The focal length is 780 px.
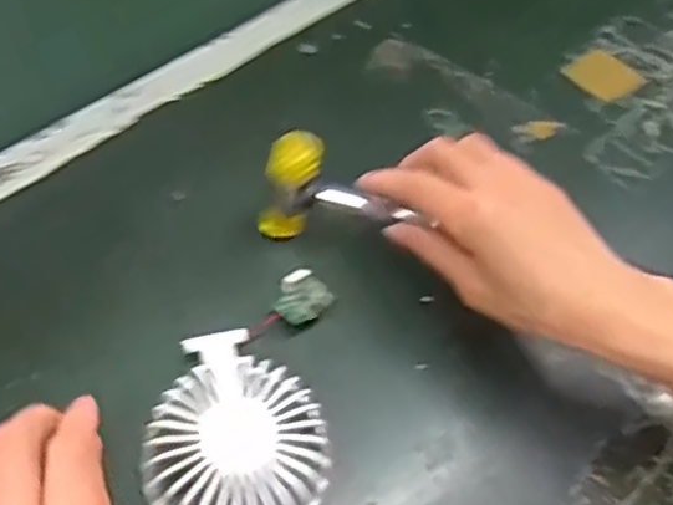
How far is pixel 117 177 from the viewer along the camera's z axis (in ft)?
1.562

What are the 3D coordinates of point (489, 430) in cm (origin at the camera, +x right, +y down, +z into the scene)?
(7.9, 9.2, 42.0)

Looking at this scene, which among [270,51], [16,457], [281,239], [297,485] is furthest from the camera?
[270,51]

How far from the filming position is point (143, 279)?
17.79 inches

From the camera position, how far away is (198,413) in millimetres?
372

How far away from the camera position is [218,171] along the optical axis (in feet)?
1.595

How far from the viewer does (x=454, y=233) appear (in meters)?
0.395

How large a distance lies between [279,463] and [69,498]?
3.93 inches

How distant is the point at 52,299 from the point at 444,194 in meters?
0.224

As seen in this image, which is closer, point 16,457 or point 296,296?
point 16,457

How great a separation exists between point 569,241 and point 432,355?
0.332 ft

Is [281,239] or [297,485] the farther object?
[281,239]

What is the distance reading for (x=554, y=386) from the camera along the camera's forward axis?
0.439 m

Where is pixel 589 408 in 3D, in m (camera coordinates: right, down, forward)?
(0.135, 0.082, 0.432)

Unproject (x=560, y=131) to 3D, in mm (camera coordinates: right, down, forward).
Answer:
(151, -83, 527)

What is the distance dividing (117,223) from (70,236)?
28 mm

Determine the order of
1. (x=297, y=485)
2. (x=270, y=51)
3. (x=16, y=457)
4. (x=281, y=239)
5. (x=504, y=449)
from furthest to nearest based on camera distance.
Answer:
(x=270, y=51)
(x=281, y=239)
(x=504, y=449)
(x=297, y=485)
(x=16, y=457)

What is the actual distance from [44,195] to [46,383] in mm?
118

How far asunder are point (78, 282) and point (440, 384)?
21.0 centimetres

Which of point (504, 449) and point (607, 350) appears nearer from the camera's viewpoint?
point (607, 350)

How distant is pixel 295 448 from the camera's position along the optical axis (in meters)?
0.372

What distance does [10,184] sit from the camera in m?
0.468

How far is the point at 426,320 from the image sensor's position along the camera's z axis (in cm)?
44.8
